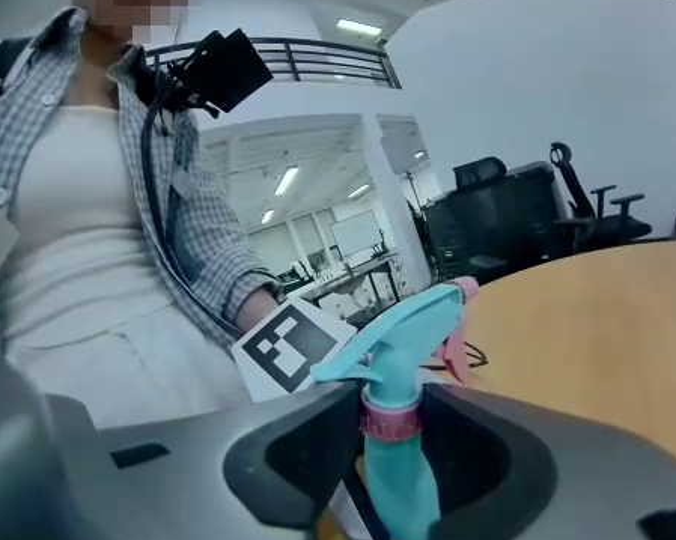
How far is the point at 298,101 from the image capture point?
2427 millimetres

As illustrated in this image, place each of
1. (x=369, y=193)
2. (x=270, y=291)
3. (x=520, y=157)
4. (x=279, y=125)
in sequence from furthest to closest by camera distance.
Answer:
(x=369, y=193), (x=279, y=125), (x=520, y=157), (x=270, y=291)

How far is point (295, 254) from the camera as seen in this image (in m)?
4.477

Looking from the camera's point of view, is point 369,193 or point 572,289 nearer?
point 572,289

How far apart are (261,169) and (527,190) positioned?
3551 millimetres

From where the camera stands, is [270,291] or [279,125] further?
[279,125]

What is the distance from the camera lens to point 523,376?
0.203m

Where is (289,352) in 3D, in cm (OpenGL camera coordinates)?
(-3.4, -5.6, -15.1)

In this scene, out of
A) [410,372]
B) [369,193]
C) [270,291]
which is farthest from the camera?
[369,193]

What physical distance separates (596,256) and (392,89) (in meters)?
3.664

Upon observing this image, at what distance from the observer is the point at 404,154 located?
2352 mm

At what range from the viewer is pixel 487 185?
1254 mm

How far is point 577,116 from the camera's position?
3.590ft

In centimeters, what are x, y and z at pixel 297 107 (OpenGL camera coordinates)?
(-55.5, 191.8, -243.1)

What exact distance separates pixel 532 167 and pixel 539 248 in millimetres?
725

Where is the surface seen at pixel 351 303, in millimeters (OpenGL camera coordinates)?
(170, -432, -2945)

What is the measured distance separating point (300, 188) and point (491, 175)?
379.3 centimetres

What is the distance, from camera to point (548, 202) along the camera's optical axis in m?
1.275

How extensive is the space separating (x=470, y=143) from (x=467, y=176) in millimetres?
1415

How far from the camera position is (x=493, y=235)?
1.354 metres

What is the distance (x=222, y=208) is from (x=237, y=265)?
9.5 cm

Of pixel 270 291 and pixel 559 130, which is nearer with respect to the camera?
pixel 270 291

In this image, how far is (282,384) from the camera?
0.136 metres
